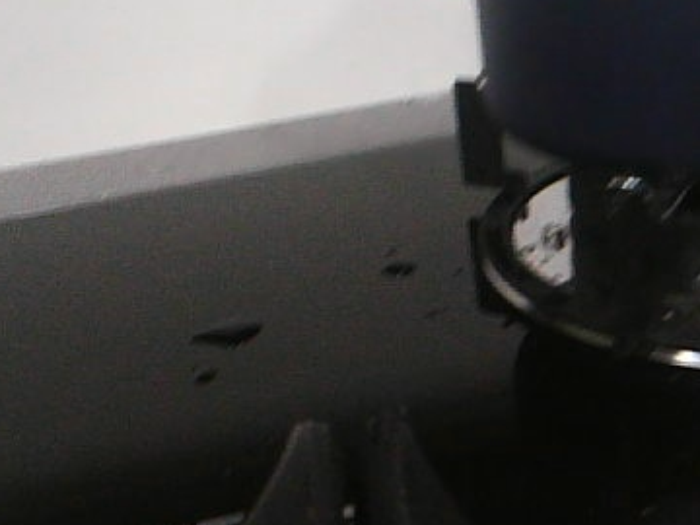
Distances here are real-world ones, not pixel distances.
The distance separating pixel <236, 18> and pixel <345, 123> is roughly 3.5 inches.
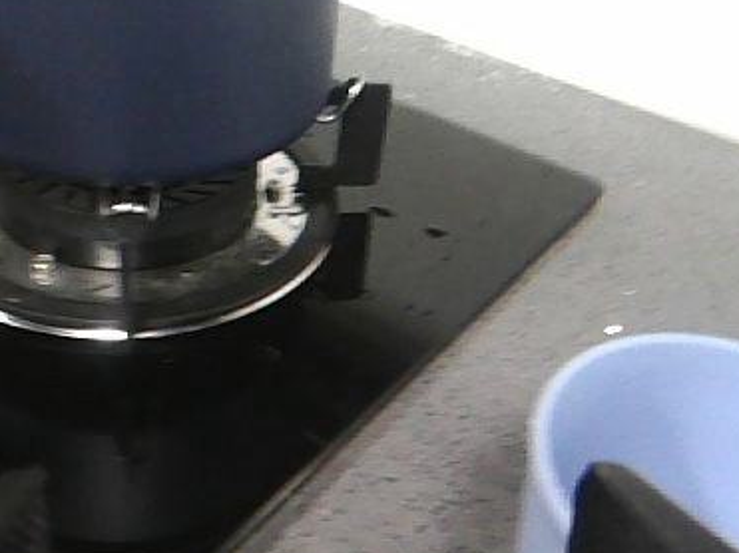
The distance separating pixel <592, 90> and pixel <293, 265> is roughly 10.1 inches.
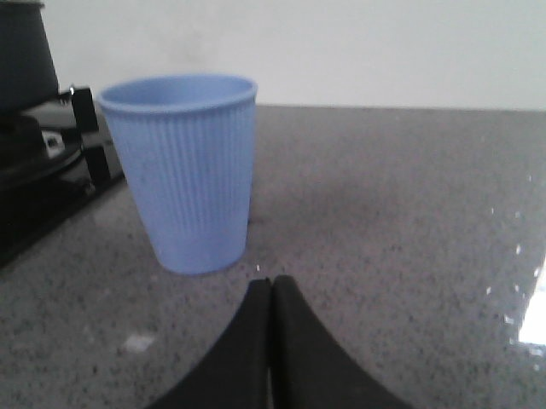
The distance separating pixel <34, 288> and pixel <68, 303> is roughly 1.1 inches.
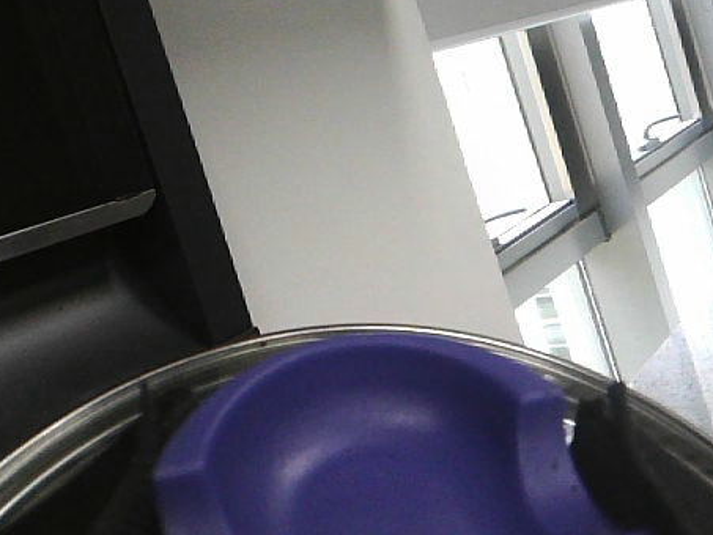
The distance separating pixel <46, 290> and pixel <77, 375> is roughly 2.2 inches.
